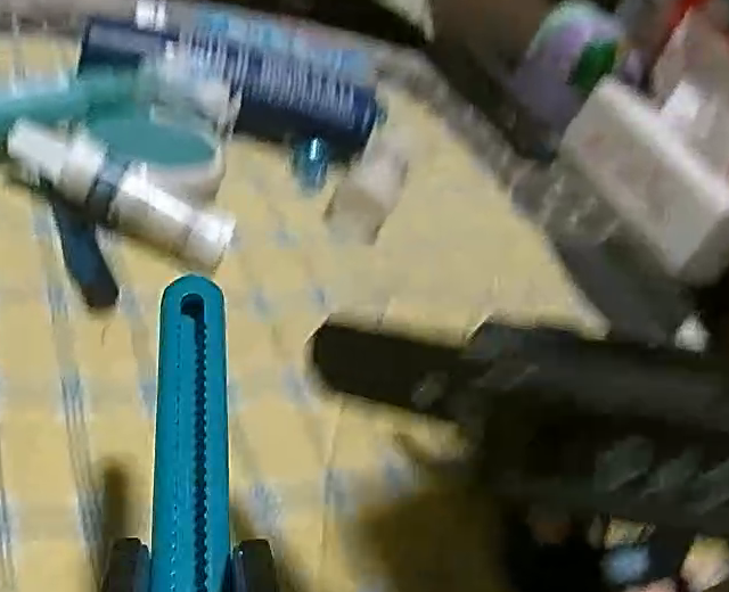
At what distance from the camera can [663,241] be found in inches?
20.95

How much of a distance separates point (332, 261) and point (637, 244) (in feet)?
1.029

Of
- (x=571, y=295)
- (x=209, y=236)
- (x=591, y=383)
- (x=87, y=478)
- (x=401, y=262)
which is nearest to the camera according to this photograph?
(x=591, y=383)

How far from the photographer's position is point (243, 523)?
214 millimetres

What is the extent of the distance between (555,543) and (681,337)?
0.925ft

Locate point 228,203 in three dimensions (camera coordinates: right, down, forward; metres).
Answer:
(-0.066, -0.046, 0.341)

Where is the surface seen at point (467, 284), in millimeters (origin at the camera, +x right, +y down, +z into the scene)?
(57, -7, 384)

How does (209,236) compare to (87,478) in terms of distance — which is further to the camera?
(209,236)

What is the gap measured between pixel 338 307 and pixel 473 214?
168 millimetres

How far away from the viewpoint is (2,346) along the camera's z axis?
217 mm

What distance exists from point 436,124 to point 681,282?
0.232m

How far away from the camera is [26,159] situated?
0.890 feet

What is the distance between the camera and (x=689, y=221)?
0.515 meters

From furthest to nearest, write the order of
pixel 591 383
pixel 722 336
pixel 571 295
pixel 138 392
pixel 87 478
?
pixel 722 336
pixel 571 295
pixel 138 392
pixel 87 478
pixel 591 383

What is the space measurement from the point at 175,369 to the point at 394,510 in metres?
0.138

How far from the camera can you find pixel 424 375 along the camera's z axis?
14.1 cm

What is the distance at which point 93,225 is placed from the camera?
0.283m

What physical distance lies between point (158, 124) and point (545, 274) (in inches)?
9.82

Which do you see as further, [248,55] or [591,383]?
[248,55]

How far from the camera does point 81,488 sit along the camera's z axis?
19.4cm

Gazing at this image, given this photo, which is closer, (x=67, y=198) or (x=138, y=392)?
(x=138, y=392)

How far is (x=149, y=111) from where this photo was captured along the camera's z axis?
334mm

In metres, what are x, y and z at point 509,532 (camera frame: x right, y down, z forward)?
(0.059, 0.088, 0.259)
